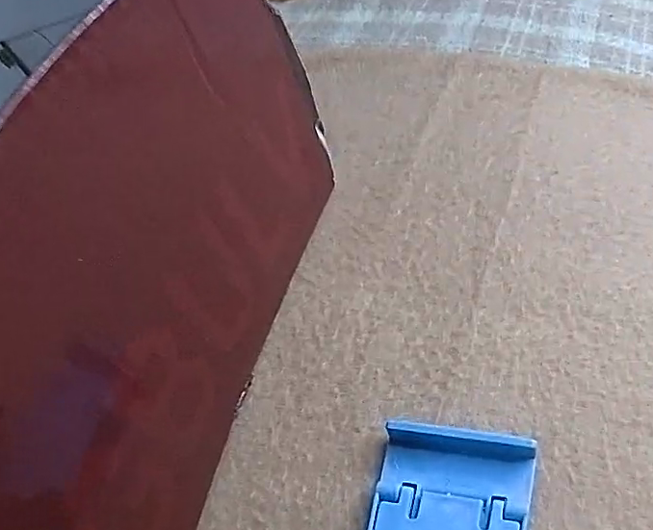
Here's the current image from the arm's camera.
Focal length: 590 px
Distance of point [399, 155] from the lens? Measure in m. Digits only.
0.196
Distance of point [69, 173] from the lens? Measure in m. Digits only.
0.094
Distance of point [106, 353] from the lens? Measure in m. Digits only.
0.107
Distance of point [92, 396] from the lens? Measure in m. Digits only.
0.104
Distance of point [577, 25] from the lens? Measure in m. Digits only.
0.225
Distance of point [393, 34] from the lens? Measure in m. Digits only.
0.245
